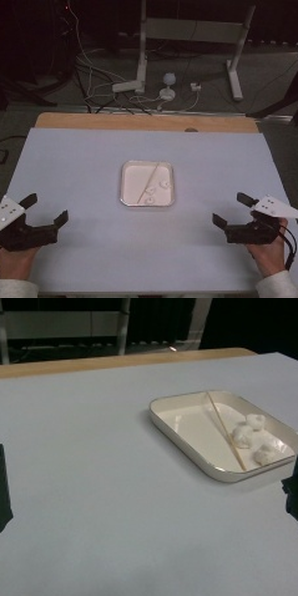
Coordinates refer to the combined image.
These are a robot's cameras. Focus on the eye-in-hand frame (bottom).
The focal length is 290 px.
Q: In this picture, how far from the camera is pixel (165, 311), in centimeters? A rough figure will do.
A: 245
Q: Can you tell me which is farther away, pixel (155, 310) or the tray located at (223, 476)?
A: pixel (155, 310)
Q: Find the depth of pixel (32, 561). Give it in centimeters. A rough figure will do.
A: 19
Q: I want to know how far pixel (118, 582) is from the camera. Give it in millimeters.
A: 190
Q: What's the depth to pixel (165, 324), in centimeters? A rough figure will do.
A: 253
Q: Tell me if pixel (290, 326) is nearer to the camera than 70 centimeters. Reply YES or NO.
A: NO
